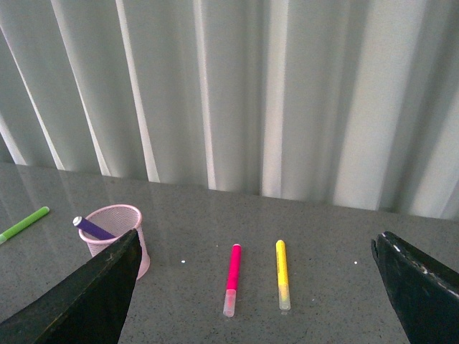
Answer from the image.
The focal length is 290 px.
| lateral correction for the pink cup | left |
| TCP correction for the pink pen (centimeters; count left and up as positive) | [0.0, -28.9] |
| TCP approach offset of the pink pen (centimeters) | 26.0 |
